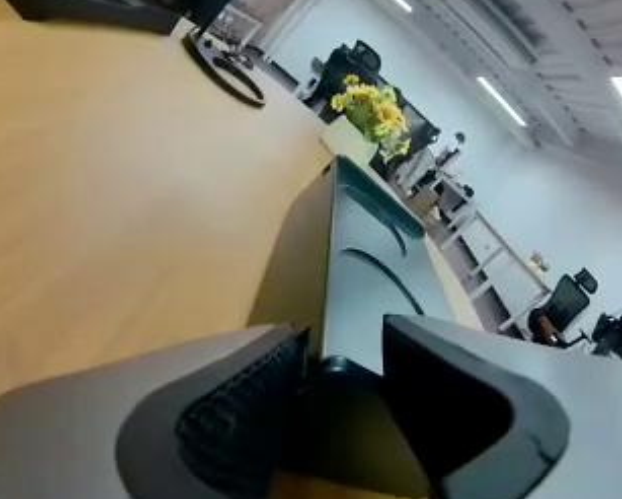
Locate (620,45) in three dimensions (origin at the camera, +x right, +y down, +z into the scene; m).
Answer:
(2.958, -1.731, 1.602)

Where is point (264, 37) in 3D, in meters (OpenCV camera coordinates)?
(-0.902, -3.580, 4.446)

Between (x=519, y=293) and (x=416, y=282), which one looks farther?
(x=519, y=293)

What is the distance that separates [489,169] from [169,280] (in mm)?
5764

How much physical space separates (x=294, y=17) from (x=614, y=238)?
5.824m

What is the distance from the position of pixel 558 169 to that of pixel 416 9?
11.784 feet

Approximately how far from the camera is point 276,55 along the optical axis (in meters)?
4.536

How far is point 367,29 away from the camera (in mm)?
4126

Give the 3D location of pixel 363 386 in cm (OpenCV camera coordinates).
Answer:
(1.9, 5.3, 11.7)

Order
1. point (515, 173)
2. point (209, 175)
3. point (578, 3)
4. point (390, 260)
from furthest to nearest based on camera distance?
point (515, 173), point (578, 3), point (209, 175), point (390, 260)

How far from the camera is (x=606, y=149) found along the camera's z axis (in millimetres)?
3142

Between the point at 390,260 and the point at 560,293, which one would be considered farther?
the point at 560,293

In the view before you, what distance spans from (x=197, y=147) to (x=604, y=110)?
4731 millimetres

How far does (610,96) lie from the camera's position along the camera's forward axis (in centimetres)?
209.0

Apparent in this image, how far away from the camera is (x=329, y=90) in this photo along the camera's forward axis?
2019 millimetres

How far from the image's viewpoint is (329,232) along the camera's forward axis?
0.185 m

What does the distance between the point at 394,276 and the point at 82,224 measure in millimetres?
186

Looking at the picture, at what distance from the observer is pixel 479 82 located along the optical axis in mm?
4175

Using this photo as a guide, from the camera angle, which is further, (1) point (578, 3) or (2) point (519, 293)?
(2) point (519, 293)

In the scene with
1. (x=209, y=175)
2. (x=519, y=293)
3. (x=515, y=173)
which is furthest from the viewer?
(x=515, y=173)

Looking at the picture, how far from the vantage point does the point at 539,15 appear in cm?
189.3

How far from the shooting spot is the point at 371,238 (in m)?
0.213

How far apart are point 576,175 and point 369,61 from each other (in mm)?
4006
